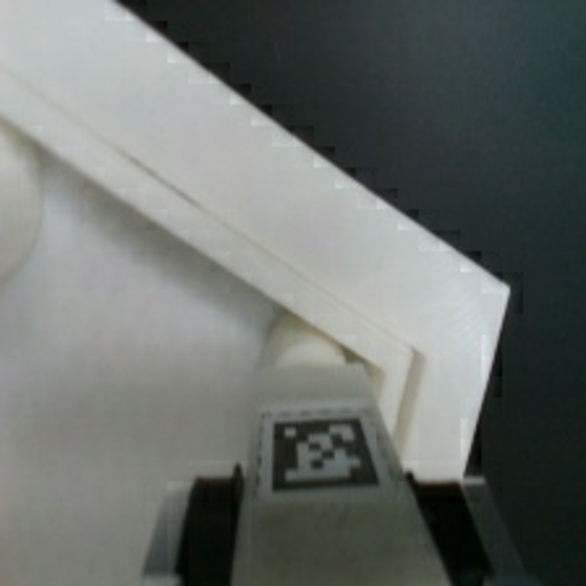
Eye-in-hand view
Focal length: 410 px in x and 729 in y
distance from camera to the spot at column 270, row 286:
12.1 cm
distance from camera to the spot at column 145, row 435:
15.4 cm
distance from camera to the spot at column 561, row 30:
14.4 cm
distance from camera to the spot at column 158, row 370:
15.1 cm
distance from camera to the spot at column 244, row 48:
14.1 cm
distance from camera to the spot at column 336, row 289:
12.2 cm
